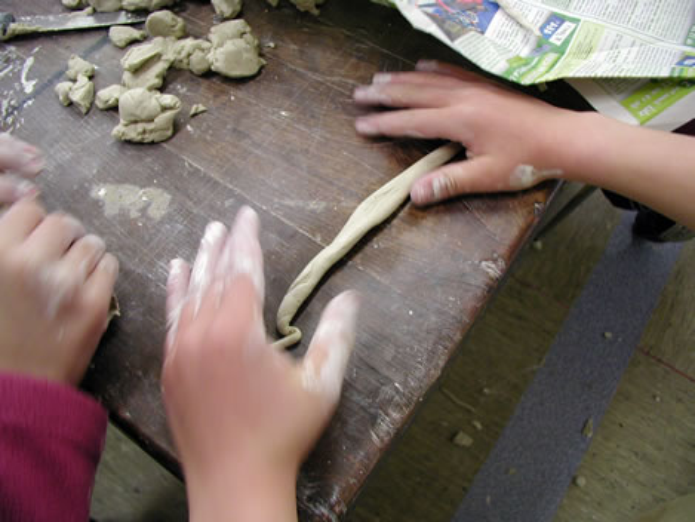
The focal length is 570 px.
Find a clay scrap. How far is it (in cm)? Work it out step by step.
Pixel: (145, 116)
Edge pixels: (111, 132), (180, 106)
Apparent span = √((180 - 111)² + (132 - 106)²) = 74 px
Real span ≈ 5.3 cm
Distance = focal length · real span / apparent span = 570 · 5.3 / 74 = 40.8 cm
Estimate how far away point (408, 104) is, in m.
0.417
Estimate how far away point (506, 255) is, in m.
0.373
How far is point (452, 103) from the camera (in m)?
0.405
